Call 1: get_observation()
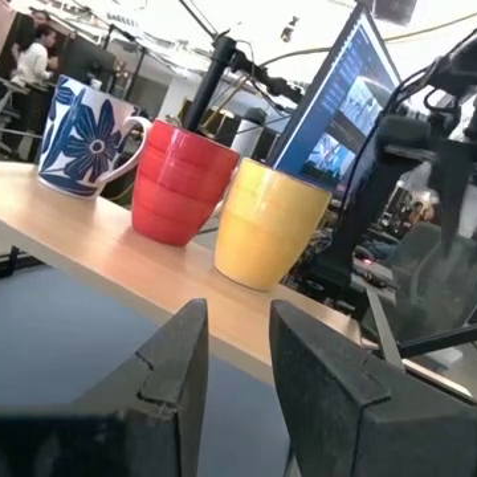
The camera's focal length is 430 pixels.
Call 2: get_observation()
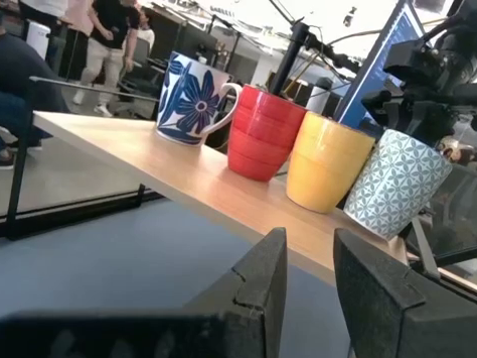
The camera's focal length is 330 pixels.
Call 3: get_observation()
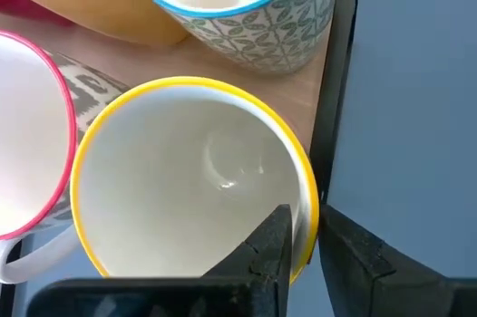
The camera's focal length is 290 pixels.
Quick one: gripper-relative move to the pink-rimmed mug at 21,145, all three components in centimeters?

13.2 left; 1.8 up; 3.6 forward

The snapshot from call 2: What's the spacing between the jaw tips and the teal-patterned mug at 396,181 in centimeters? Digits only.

24.9

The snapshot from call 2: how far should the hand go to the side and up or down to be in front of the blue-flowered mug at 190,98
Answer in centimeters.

12.8 left; 1.7 up

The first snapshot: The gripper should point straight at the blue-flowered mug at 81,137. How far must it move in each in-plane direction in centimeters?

12.9 left; 0.9 up

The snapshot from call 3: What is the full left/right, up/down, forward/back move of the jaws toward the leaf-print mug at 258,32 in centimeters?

1.9 left; 6.6 up; 3.6 forward

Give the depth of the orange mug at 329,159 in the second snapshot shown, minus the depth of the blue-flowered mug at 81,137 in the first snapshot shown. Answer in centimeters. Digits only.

-6.8

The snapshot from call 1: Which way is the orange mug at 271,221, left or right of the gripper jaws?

right

